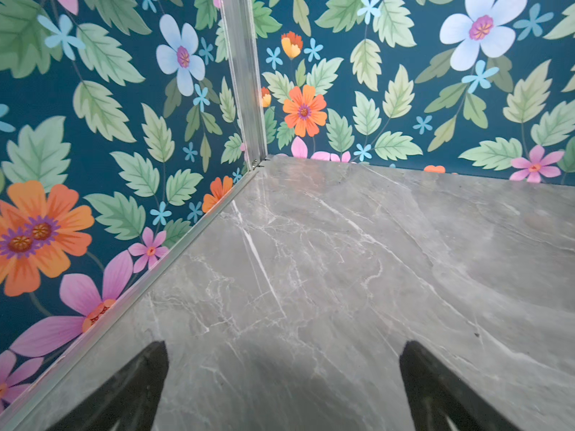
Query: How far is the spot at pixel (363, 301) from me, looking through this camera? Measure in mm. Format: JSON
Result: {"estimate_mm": 226}
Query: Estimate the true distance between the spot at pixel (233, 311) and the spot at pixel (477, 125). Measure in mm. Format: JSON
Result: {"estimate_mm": 425}
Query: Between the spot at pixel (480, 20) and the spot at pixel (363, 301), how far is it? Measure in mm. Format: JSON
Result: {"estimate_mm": 369}
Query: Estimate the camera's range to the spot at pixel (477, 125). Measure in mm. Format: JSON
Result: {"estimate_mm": 366}
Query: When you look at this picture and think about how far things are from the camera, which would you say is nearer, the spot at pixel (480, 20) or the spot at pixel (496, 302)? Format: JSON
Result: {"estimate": "spot at pixel (496, 302)"}
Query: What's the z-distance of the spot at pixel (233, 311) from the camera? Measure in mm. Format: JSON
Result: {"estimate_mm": 229}
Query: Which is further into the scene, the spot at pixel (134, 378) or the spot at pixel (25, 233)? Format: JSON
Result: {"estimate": "spot at pixel (25, 233)"}
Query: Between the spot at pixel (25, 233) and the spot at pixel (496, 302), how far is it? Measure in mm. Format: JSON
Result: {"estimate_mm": 432}
